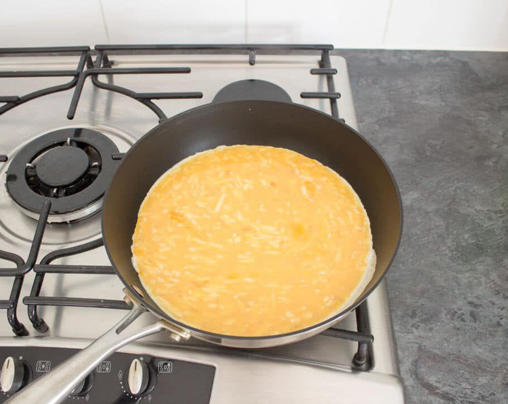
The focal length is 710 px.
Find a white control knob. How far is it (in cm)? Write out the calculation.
Pixel: (138, 377)
Edges: (136, 395), (139, 359)
Size in the image = √((139 − 136)² + (395 − 359)²) = 36 px
Physical size ≈ 3.2 cm
Distance from the camera = focal length × physical size / size in the image = 710 × 3.2 / 36 = 63.1 cm
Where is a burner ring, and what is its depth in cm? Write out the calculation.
Pixel: (72, 191)
Edges: (9, 192), (118, 151)
Size in the image = √((118 − 9)² + (192 − 151)²) = 116 px
Physical size ≈ 12.8 cm
Distance from the camera = focal length × physical size / size in the image = 710 × 12.8 / 116 = 78.3 cm
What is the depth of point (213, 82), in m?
0.911
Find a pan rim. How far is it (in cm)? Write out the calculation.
Pixel: (257, 338)
Edges: (104, 240), (401, 226)
Size in the image = √((401 − 104)² + (240 − 226)²) = 297 px
Physical size ≈ 25.2 cm
Distance from the camera = focal length × physical size / size in the image = 710 × 25.2 / 297 = 60.2 cm
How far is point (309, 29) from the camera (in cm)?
98.4
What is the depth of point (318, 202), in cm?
77.8
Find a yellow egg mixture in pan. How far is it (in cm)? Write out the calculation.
Pixel: (252, 241)
Edges: (134, 238), (372, 245)
Size in the image = √((372 − 134)² + (245 − 238)²) = 238 px
Physical size ≈ 25.0 cm
Distance from the camera = focal length × physical size / size in the image = 710 × 25.0 / 238 = 74.6 cm
